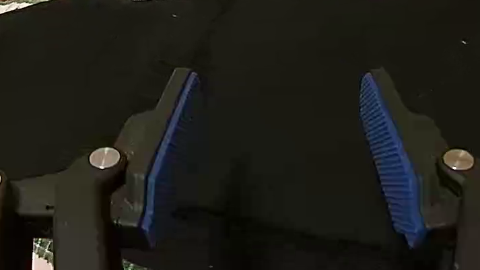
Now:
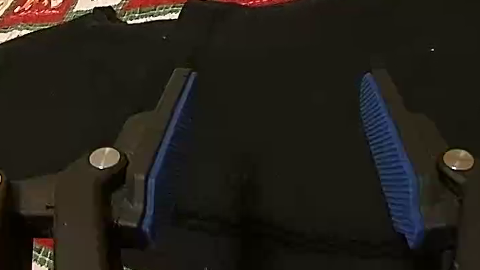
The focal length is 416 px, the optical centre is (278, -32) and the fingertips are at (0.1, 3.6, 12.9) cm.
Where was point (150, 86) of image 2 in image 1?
[156, 70]
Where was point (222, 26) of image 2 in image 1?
[234, 7]
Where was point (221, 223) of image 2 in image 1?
[223, 221]
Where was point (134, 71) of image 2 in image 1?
[139, 51]
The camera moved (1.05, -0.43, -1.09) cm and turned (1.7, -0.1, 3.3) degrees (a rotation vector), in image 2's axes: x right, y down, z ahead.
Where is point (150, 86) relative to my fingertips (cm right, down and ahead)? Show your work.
Same point in image 1: (156, 70)
Lens distortion: too large to triangulate
Depth by eye ~ 20.9 cm
Right of the camera ~ -6.8 cm
Down from the camera ~ 6.3 cm
From the fingertips = (right, down, depth) - fingertips = (-6.8, 6.3, 20.9) - (0.1, 3.6, 12.9) = (-6.9, 2.7, 8.0) cm
If I closed now, would that point be between the fingertips? no
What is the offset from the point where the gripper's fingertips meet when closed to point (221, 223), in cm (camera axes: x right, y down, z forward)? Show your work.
Same point in image 1: (223, 221)
Lens distortion: too large to triangulate
Depth by eye ~ 13.9 cm
Right of the camera ~ -2.2 cm
Down from the camera ~ 9.9 cm
From the fingertips = (right, down, depth) - fingertips = (-2.2, 9.9, 13.9) - (0.1, 3.6, 12.9) = (-2.3, 6.3, 1.0) cm
If I closed now, would that point be between the fingertips? no
